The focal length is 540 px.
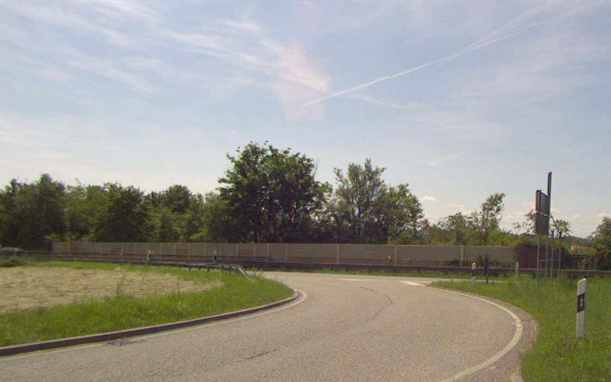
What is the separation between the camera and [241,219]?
158 ft

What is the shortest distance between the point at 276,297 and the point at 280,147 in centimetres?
3496

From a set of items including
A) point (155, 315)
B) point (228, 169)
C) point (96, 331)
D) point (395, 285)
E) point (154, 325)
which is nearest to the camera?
point (96, 331)

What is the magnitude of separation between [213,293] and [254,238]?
3702 centimetres

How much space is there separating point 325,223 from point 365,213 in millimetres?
4614

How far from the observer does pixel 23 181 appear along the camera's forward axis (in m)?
77.4

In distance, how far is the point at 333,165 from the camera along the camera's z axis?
5025 cm

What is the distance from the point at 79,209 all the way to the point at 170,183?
13.6 metres

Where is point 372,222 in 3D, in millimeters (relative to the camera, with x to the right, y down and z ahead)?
(6166, 2743, 48882)

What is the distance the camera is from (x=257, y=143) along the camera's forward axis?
50137 mm

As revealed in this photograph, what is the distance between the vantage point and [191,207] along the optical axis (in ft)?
235

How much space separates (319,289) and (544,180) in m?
10.3

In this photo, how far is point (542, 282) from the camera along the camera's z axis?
1761cm

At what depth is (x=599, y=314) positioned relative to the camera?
975 centimetres

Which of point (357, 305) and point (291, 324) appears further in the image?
point (357, 305)

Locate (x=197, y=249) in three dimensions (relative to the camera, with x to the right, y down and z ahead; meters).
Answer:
(-9.88, 5.26, 50.71)

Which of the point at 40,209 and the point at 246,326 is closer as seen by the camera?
the point at 246,326

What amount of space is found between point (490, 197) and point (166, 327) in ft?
118

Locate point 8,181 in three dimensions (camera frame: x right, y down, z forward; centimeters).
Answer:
(-3986, -99, 7720)

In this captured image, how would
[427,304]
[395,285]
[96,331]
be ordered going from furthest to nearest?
[395,285] > [427,304] > [96,331]

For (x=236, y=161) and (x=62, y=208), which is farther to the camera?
(x=62, y=208)

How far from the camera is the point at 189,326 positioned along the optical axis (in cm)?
975

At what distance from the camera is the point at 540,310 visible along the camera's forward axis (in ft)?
37.0
